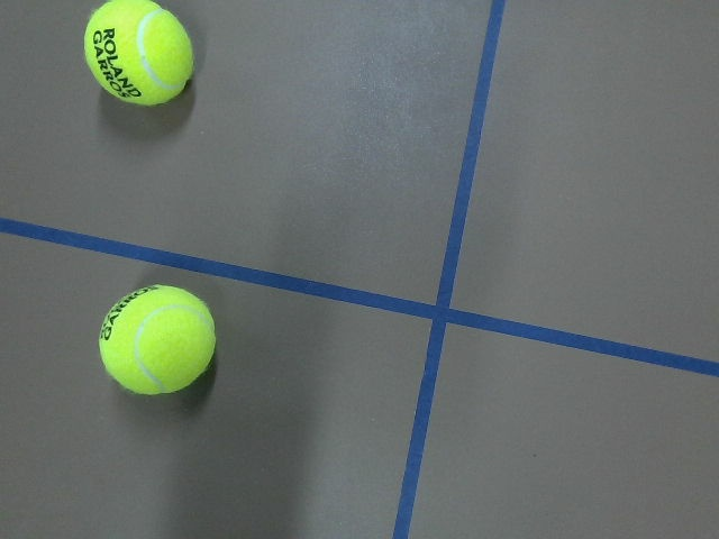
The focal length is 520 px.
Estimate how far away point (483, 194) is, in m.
0.385
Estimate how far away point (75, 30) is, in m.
0.391
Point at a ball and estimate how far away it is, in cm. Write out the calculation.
Pixel: (158, 331)
Edges: (157, 284), (157, 393)
Apparent size = 393 - 284 = 109 px
Real size ~ 6.7 cm
Depth = focal length * real size / apparent size = 520 * 6.7 / 109 = 32.0 cm
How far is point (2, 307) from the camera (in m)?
0.365
